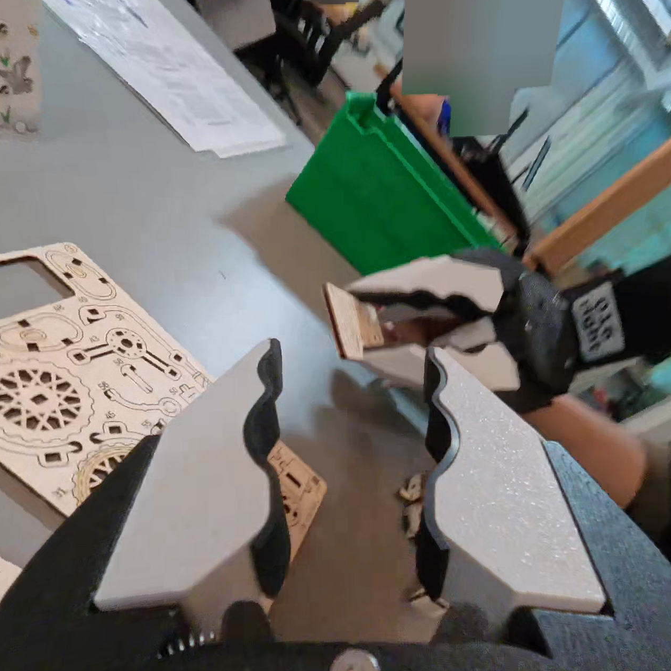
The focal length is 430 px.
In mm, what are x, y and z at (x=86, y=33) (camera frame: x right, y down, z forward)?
(-178, -214, 353)

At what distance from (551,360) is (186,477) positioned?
22.2 centimetres

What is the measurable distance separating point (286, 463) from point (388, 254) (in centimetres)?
27.4

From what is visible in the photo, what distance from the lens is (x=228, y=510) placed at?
0.240 ft

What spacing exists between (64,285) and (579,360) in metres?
0.275

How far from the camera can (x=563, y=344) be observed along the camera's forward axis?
25.2 cm

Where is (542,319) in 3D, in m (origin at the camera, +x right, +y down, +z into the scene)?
(0.123, -0.007, 0.246)

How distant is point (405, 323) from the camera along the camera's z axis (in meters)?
0.280

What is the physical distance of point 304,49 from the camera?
9.973 feet

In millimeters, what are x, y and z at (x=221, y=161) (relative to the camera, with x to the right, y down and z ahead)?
(-92, -140, 382)

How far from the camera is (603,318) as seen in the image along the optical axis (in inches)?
9.43

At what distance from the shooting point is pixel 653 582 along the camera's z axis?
2.25 inches

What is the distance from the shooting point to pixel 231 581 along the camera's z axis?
62mm

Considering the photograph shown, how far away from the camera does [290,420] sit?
23.1cm

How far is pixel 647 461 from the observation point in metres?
0.344
